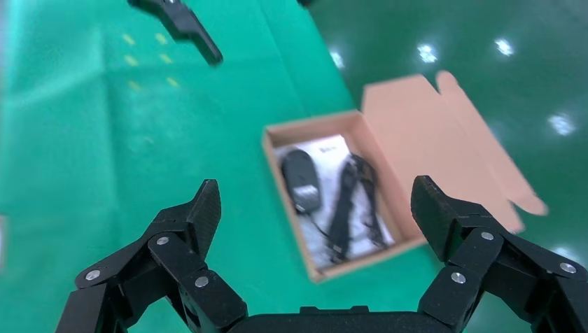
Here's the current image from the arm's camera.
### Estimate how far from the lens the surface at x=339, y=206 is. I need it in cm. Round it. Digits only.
51

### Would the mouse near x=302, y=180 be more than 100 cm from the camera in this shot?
no

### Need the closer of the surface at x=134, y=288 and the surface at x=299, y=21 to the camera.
surface at x=134, y=288

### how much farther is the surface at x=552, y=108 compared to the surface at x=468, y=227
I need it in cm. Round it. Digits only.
52

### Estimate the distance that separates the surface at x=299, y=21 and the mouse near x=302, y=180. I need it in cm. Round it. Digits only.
43

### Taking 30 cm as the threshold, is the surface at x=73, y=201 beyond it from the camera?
yes

